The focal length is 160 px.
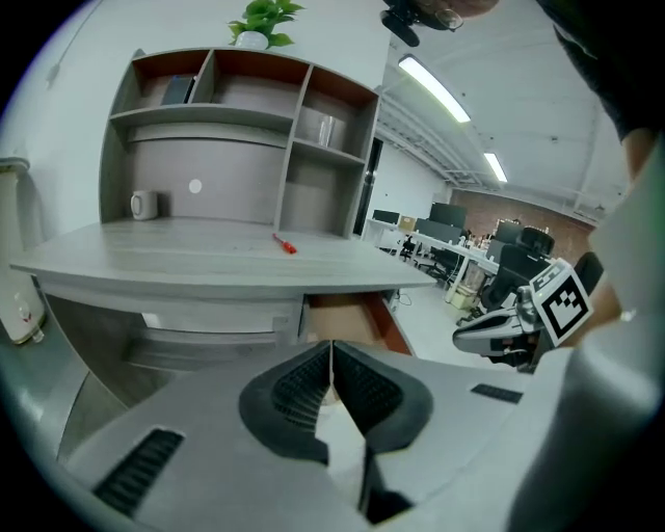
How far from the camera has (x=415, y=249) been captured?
9.876ft

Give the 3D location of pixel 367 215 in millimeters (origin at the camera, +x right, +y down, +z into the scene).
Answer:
(830, -1188, 3591)

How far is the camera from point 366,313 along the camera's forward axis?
360 millimetres

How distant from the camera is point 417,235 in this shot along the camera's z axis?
230.0 cm

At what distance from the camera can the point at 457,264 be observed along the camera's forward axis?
2.064 meters

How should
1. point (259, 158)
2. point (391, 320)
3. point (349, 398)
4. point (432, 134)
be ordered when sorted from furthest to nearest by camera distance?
point (432, 134) > point (259, 158) > point (391, 320) > point (349, 398)

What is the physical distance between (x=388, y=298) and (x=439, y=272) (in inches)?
126.19

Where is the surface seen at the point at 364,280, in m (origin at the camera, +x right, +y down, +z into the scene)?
(0.048, 0.023, 0.234)

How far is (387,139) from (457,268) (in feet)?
10.074

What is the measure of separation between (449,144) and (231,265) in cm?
416.5

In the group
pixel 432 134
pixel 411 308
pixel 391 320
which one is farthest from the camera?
pixel 432 134

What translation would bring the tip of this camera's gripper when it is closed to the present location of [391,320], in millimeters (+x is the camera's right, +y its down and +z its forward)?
(115, 63, 196)

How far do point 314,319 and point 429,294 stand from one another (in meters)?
2.266

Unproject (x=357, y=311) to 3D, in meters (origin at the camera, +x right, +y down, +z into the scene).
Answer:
(0.060, 0.109, 0.356)

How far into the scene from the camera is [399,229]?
264.1 centimetres

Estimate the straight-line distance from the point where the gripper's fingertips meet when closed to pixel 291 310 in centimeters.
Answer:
15.0

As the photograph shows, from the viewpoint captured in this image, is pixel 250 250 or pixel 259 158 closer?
pixel 250 250

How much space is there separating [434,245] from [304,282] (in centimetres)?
247.4

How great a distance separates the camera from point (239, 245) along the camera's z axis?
26.4cm

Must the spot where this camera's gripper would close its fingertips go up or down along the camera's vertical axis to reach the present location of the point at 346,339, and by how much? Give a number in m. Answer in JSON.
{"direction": "down", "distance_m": 0.096}

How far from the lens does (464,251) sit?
165.5cm

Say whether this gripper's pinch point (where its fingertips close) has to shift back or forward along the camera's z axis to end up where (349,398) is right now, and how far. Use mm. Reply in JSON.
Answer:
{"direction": "back", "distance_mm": 29}

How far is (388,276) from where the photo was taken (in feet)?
0.879

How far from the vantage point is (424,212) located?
4082 millimetres

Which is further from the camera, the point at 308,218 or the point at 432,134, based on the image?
the point at 432,134

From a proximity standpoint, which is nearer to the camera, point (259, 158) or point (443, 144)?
point (259, 158)

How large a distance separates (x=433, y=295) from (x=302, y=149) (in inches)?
93.83
